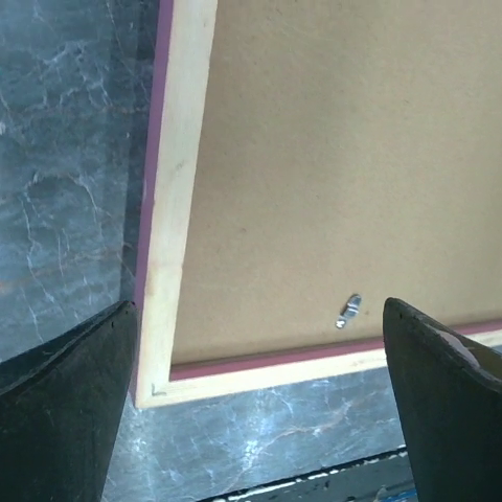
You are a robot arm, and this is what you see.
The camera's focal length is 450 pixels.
Input: The small metal clip at (x=350, y=309), relative to the gripper: left side or right side? Tell me briefly.
Output: The answer is right.
Input: With 10 cm more along my pointing direction, would I still be short of the small metal clip at (x=350, y=309)?
Output: No.
